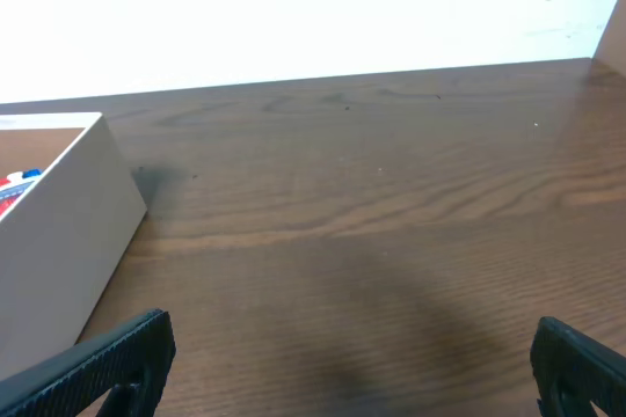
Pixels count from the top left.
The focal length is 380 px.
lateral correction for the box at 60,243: left
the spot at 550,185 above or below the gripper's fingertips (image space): above
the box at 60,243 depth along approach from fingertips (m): 0.134
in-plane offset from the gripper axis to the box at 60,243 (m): left by 0.184, then down by 0.049
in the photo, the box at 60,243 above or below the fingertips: above
